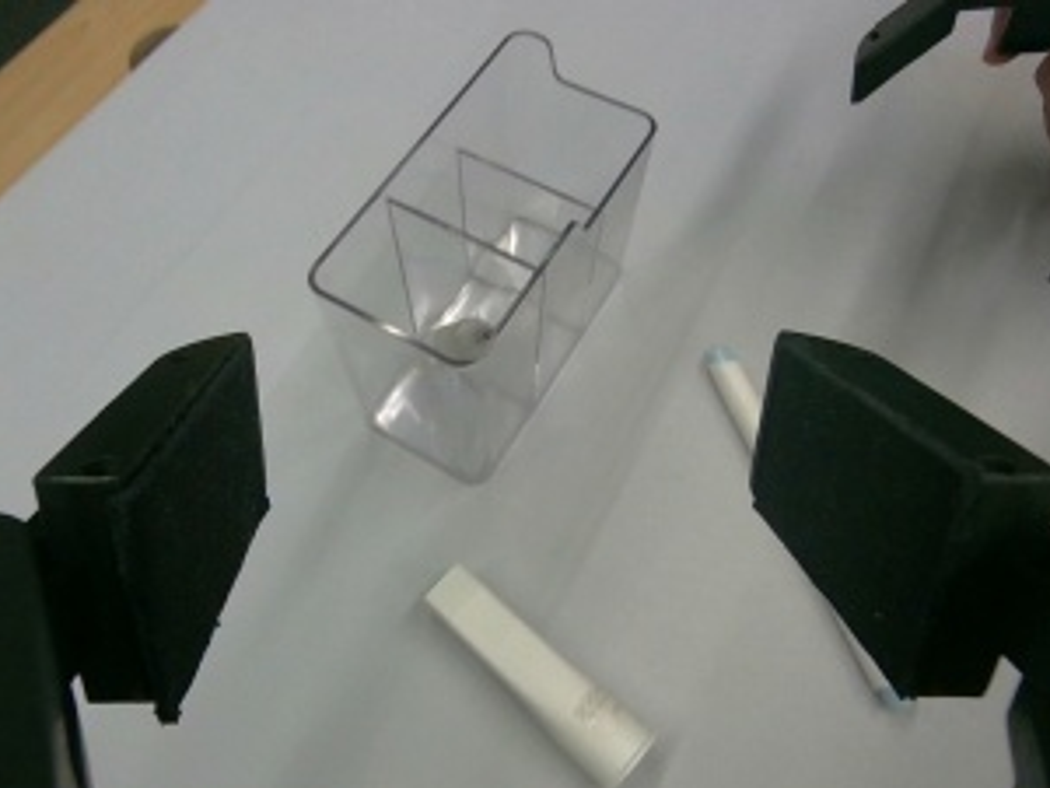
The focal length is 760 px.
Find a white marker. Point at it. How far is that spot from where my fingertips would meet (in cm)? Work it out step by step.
Where the fingertips would meet: pixel (492, 388), depth ≈ 10.8 cm
White marker: pixel (600, 733), depth ≈ 24.8 cm
Forward = object depth − fingertip depth = 24.8 − 10.8 = 14.0 cm
Right of the fingertips ≈ 4.1 cm
Down from the fingertips ≈ 10.7 cm
Distance = √(forward² + right² + down²) = √(14.0² + 4.1² + 10.7²) = 18.1 cm
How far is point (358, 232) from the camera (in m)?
0.24
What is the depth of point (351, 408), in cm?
32.9
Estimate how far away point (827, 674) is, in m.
0.27
